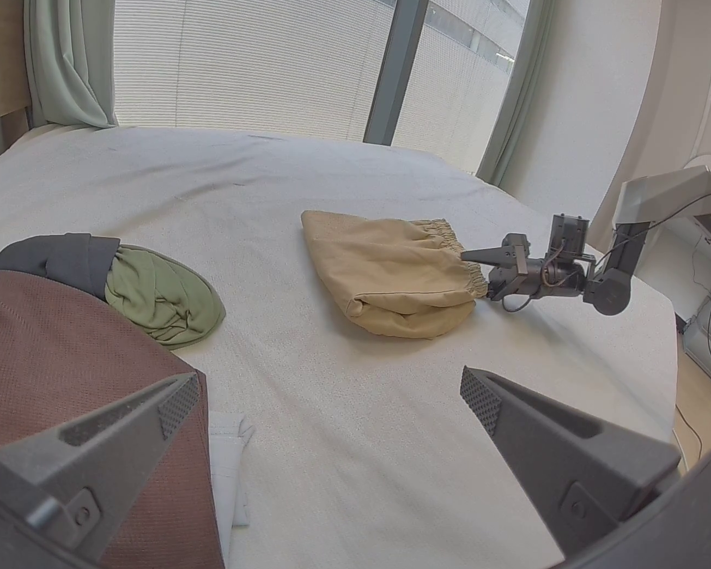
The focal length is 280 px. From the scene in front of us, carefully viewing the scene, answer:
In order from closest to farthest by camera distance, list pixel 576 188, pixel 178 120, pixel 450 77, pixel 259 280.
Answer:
pixel 259 280
pixel 178 120
pixel 450 77
pixel 576 188

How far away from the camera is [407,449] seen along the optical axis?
0.238 meters

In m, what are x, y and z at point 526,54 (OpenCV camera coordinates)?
(1.167, -1.417, 1.310)

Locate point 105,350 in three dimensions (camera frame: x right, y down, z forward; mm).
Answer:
(-197, 62, 176)

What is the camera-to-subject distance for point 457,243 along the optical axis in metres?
0.448

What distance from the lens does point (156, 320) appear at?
22.8 centimetres

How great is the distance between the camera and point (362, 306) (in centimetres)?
29.5

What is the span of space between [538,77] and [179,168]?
86.61 inches

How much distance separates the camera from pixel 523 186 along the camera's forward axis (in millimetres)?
1796

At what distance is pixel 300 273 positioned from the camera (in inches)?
14.78

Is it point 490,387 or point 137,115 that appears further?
point 137,115

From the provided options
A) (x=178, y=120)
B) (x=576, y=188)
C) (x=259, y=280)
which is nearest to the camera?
(x=259, y=280)

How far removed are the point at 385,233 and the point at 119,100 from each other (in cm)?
110.5

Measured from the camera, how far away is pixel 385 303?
0.306 metres

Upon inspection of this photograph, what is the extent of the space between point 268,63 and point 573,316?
1350 mm

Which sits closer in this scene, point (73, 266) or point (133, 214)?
point (73, 266)

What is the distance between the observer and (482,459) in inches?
9.56

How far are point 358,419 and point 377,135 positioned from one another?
4.814 feet

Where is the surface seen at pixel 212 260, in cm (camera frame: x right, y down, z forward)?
(-18.7, -2.7, 34.1)

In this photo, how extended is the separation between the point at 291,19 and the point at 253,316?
1277 millimetres

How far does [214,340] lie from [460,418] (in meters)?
0.257

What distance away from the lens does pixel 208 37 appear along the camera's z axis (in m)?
0.732

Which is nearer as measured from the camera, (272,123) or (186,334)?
(186,334)
